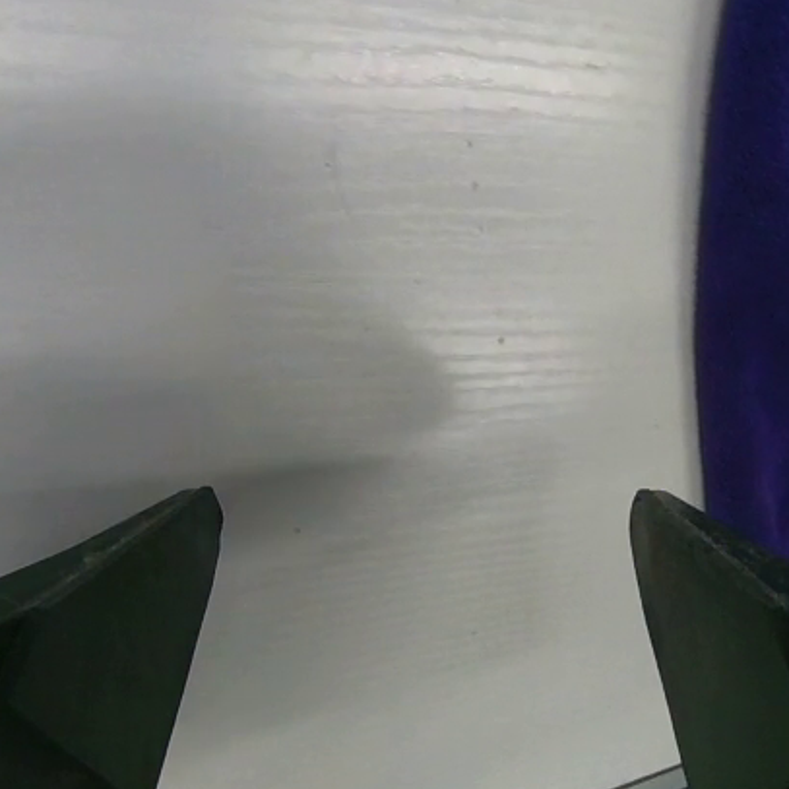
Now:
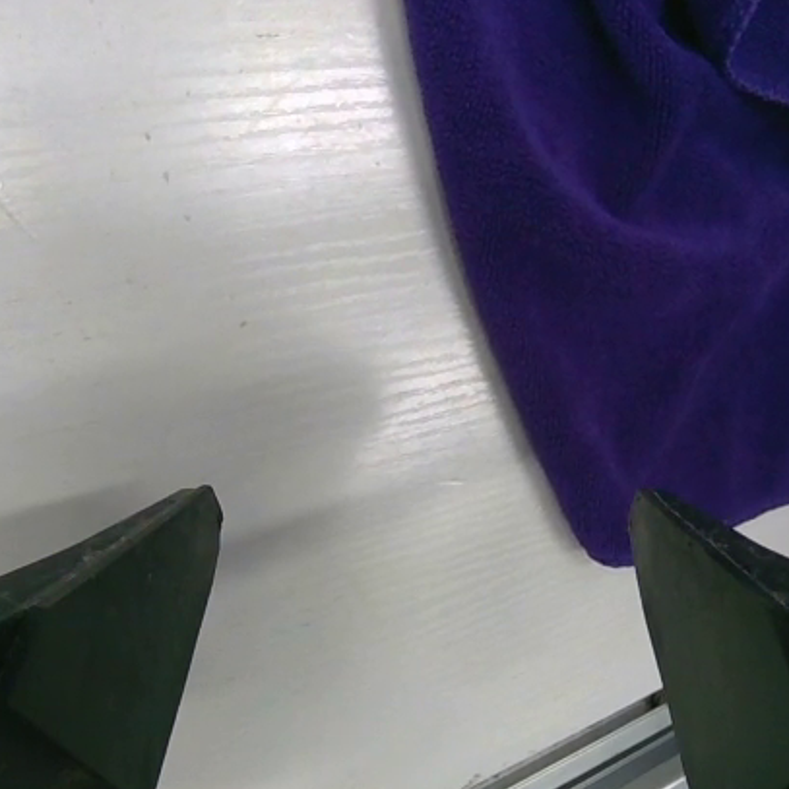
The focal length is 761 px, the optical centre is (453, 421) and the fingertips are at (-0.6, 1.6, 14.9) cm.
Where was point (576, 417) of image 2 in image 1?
[759, 483]
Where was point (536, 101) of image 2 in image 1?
out of view
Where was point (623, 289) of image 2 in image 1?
out of view
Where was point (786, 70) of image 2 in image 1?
out of view
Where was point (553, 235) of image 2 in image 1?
out of view
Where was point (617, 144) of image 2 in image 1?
out of view
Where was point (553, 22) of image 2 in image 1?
out of view
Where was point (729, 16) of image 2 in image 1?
out of view
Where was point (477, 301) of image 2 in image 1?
[697, 354]
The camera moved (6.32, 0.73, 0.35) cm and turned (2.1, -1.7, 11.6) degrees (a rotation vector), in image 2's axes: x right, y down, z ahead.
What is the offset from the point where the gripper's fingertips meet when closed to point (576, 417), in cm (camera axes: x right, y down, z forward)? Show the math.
Same point in image 1: (759, 483)
Lens distortion: small
With the camera's turn undone = (759, 483) rotated by (-2.1, 1.7, -11.6) degrees = (795, 446)
Parallax in x = 795 − 576 = 219 px
Pixels from centre = 795 − 453 = 342 px
Depth = (focal length × move right − pixels from centre × move ahead) ÷ parallax = (761 × 6.32 − 342 × 0.35) ÷ 219 = (4809.52 − 119.7) ÷ 219 = 4689.82 ÷ 219 = 21.4 cm
Right of the camera = (x − centre x) × depth ÷ focal length = (576 − 453) × 21.4 ÷ 761 = 3.5 cm
Down from the camera = (y − centre y) × depth ÷ focal length = (417 − 421) × 21.4 ÷ 761 = -0.1 cm
From the fingertips = (right, down, depth) − fingertips = (3.5, -0.1, 21.4) − (-0.6, 1.6, 14.9) = (4.1, -1.7, 6.5) cm
Between the fingers? no
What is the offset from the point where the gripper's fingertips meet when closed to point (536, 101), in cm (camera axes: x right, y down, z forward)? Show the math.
Same point in image 1: out of view, so can't triangulate
Depth ≈ 18.8 cm
Right of the camera = (x − centre x) × depth ÷ focal length = (536 − 453) × 18.8 ÷ 761 = 2.1 cm
Down from the camera = (y − centre y) × depth ÷ focal length = (101 − 421) × 18.8 ÷ 761 = -7.9 cm
From the fingertips = (right, down, depth) − fingertips = (2.1, -7.9, 18.8) − (-0.6, 1.6, 14.9) = (2.7, -9.5, 3.9) cm
Between the fingers? no
